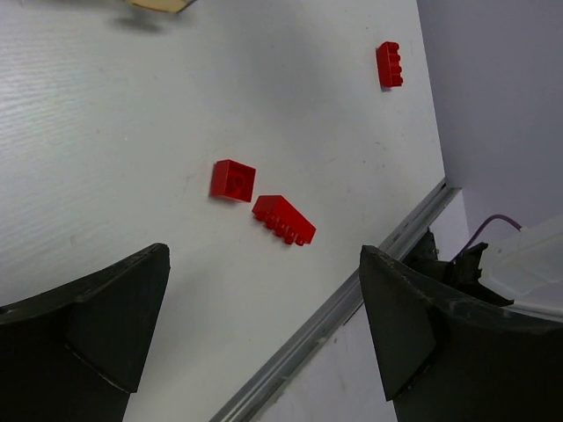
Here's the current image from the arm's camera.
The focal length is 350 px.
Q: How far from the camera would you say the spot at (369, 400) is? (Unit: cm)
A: 49.8 centimetres
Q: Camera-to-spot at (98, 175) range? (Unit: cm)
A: 24.4 centimetres
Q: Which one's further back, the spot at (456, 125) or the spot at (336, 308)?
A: the spot at (456, 125)
